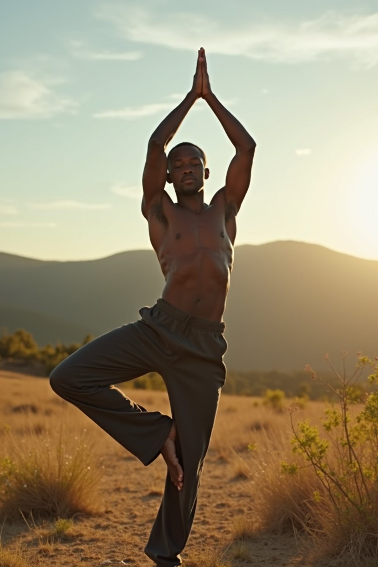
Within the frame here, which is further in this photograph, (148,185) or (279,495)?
(279,495)

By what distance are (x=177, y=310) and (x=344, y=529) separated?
2138 millimetres

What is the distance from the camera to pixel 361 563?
5.03 meters

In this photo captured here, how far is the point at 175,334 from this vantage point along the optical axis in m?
4.95

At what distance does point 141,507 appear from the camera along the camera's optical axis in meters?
8.09

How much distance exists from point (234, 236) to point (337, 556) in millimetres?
2543

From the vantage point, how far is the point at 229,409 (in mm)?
19562

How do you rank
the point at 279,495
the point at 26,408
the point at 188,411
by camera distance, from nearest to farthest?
the point at 188,411
the point at 279,495
the point at 26,408

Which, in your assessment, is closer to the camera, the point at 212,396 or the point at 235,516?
the point at 212,396

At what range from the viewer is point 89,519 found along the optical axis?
7277mm

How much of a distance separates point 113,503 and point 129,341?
400 centimetres

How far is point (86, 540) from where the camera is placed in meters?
6.46

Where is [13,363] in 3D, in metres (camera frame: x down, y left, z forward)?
(4.30, 9.47, 38.03)

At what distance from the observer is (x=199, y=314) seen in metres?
5.06

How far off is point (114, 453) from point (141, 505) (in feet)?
12.7

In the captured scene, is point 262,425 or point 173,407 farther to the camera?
point 262,425

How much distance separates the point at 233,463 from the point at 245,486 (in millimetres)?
2037

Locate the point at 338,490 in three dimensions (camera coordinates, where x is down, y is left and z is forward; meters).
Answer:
(1.69, -1.22, 5.75)

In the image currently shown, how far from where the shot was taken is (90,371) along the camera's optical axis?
4.83 metres

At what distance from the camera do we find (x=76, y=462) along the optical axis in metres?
7.37

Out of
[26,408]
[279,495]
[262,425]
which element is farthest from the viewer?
[26,408]

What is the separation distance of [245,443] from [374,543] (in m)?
7.02

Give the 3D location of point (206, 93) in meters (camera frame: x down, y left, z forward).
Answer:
(-1.46, -0.14, 5.41)
